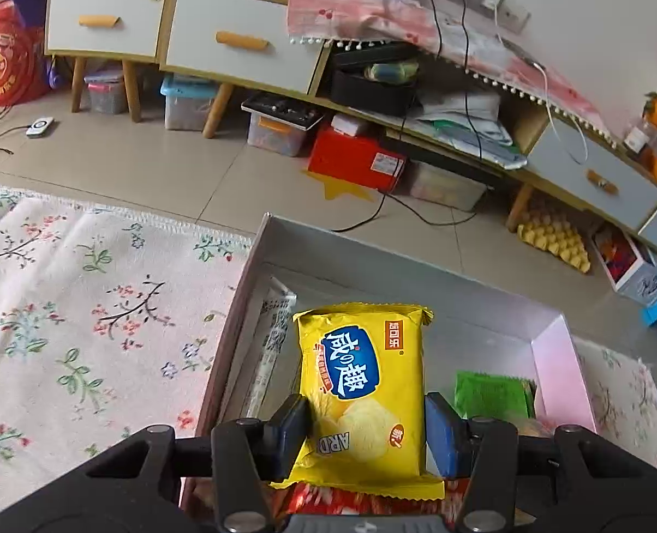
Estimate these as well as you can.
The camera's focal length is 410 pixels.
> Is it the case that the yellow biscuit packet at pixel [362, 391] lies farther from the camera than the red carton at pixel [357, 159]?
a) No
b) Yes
a
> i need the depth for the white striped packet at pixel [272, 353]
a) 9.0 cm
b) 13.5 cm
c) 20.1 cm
c
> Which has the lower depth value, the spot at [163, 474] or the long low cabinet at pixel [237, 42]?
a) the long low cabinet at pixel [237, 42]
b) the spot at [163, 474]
b
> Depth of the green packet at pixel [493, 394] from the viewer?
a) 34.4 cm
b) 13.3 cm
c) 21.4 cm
c
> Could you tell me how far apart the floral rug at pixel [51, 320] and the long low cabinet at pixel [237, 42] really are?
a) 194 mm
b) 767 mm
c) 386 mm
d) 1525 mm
b
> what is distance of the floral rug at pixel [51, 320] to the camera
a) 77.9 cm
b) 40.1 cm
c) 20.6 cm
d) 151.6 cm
c
